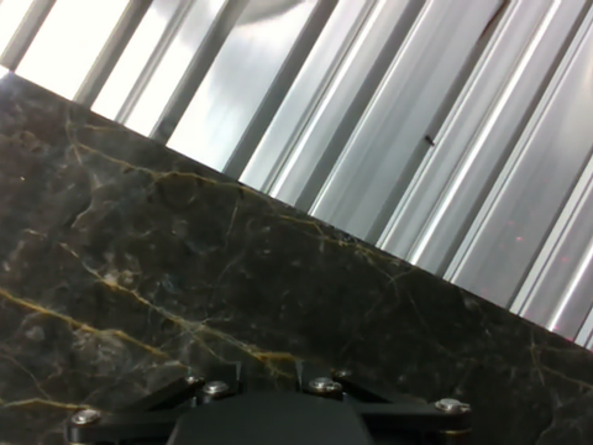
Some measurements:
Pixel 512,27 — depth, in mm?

293 mm

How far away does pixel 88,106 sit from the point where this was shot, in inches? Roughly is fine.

11 in

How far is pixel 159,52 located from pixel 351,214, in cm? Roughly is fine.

12 cm

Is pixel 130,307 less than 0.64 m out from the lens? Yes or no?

yes

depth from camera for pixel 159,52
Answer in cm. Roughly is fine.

27 cm

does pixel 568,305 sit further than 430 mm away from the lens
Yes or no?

no

